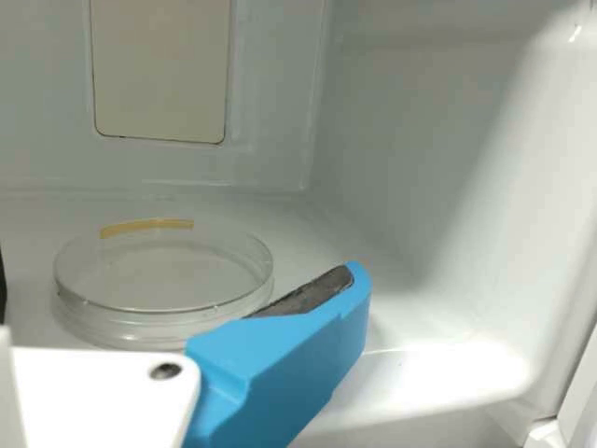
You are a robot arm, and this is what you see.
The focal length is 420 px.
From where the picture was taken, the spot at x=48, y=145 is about 31 cm away.
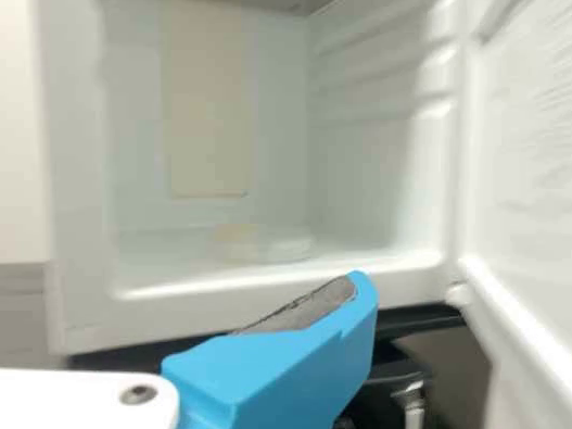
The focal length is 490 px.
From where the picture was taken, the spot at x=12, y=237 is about 82 cm away.
